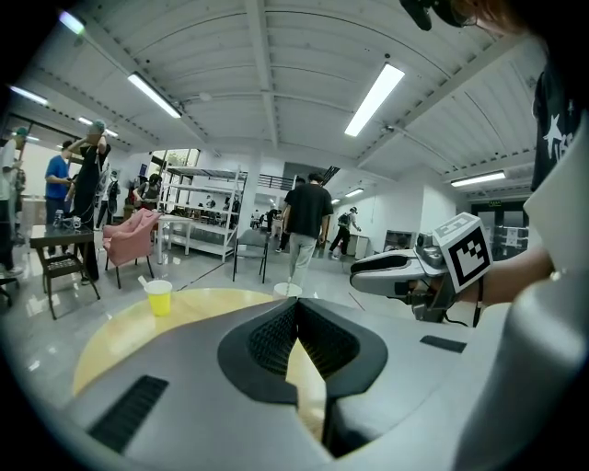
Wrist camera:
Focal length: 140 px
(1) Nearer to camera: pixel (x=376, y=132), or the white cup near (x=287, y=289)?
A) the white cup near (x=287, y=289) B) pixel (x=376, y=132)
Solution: A) the white cup near (x=287, y=289)
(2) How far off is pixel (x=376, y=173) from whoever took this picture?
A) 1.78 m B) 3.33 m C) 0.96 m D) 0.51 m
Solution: B) 3.33 m
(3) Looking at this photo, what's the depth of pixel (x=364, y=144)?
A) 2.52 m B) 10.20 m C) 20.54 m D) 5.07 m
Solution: A) 2.52 m
